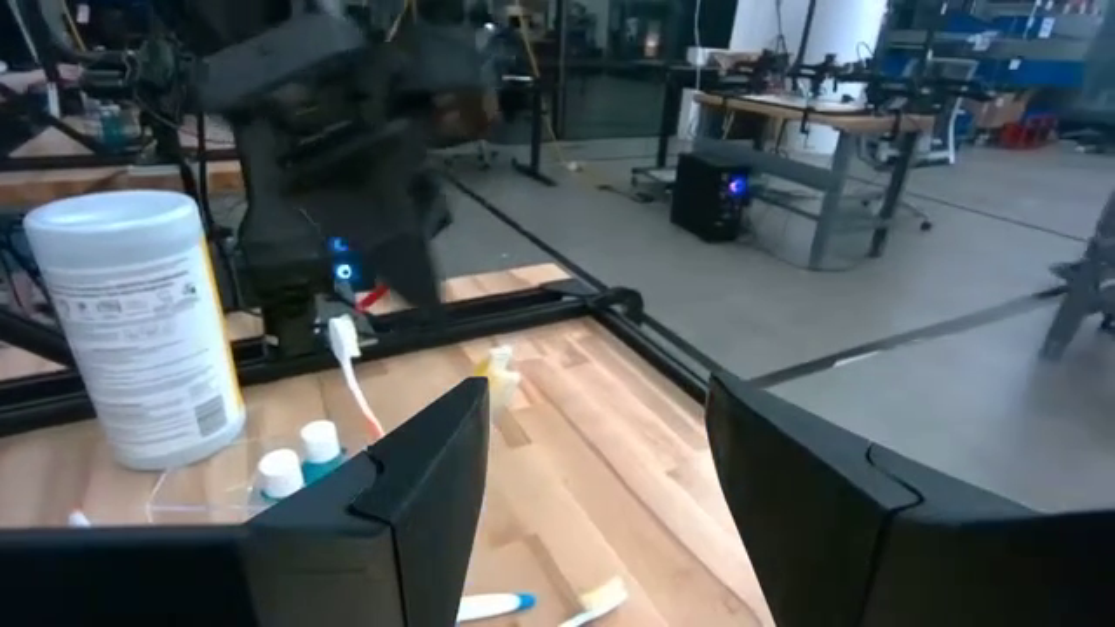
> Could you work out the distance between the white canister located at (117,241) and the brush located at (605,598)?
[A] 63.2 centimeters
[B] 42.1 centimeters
B
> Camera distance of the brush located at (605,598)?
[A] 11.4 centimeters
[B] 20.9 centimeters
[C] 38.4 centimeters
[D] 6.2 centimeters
C
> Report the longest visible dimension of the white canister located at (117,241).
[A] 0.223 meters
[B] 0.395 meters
A
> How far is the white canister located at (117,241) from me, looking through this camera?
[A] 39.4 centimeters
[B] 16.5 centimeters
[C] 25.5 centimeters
A
